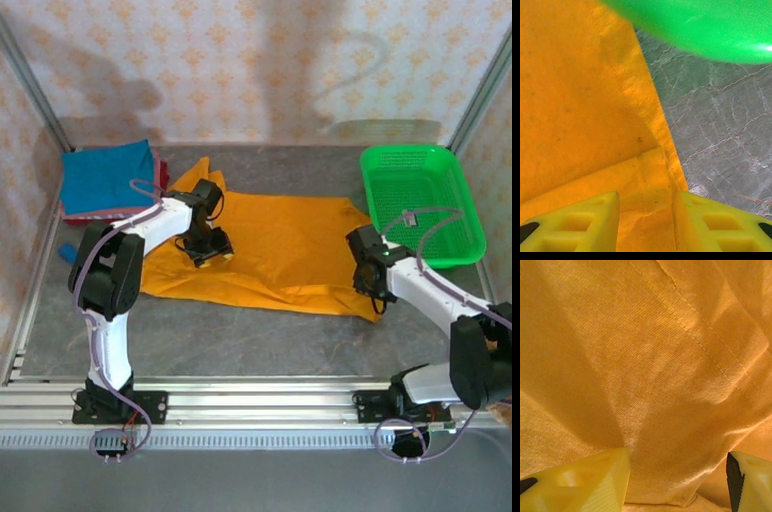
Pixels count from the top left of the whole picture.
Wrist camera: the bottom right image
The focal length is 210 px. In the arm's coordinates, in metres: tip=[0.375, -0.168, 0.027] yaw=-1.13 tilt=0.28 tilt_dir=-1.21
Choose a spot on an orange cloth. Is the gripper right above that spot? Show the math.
Orange cloth: pixel (668, 365)
Where the gripper would land: (673, 449)
Gap right in the picture ≈ 0.000 m
Gap up in the picture ≈ 0.043 m
Picture right, in the arm's axes = (cos(yaw), sin(yaw)) = (cos(-1.13), sin(-1.13)) = (0.427, -0.904)
Picture up, in the arm's axes = (-sin(yaw), cos(yaw)) = (0.904, 0.427)
Move = gap right × picture right + gap up × picture up = 0.000 × (0.427, -0.904) + 0.043 × (0.904, 0.427) = (0.039, 0.018) m
Target = tip + move = (0.375, -0.168) + (0.039, 0.018) = (0.414, -0.150) m
Length of the move = √(0.039² + 0.018²) = 0.043 m
Lined up (within 0.02 m)? 0.043 ≥ 0.02, so no
